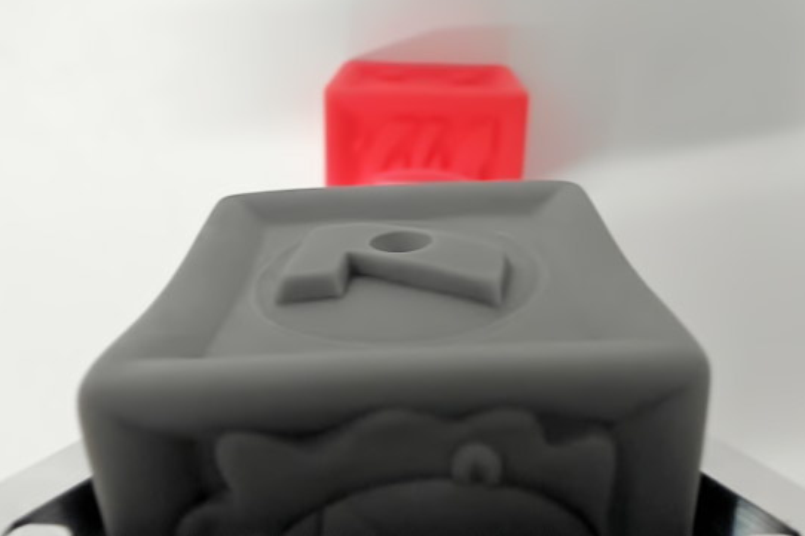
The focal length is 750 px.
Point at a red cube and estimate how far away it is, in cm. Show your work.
Position in the image: (403, 122)
Edge pixels: (326, 123), (525, 123)
Size in pixels = 525 − 326 = 199 px
Actual size ≈ 5.4 cm
Depth = focal length × actual size ÷ size in pixels = 750 × 5.4 ÷ 199 = 20.4 cm
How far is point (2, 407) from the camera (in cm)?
29.0
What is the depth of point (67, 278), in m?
0.274
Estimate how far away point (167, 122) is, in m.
0.256
